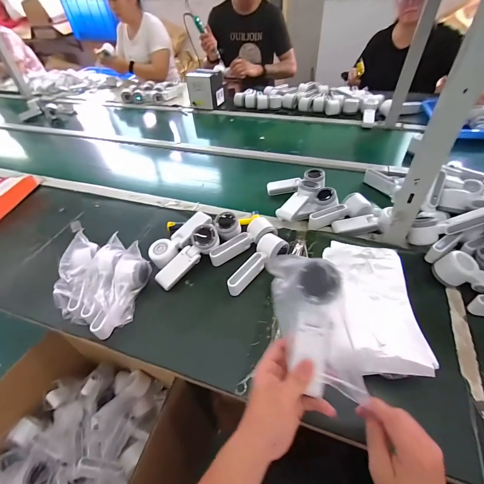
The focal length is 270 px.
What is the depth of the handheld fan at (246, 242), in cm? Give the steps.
Opposite edges: (210, 259), (272, 224)
Physical size ≈ 16.8 cm
Apparent size = √((272 - 210)² + (259 - 224)²) = 71 px
Distance = focal length · physical size / apparent size = 270 · 16.8 / 71 = 63.9 cm
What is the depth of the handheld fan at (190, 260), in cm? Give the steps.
Opposite edges: (157, 283), (216, 229)
Physical size ≈ 17.7 cm
Apparent size = √((216 - 157)² + (283 - 229)²) = 80 px
Distance = focal length · physical size / apparent size = 270 · 17.7 / 80 = 59.7 cm
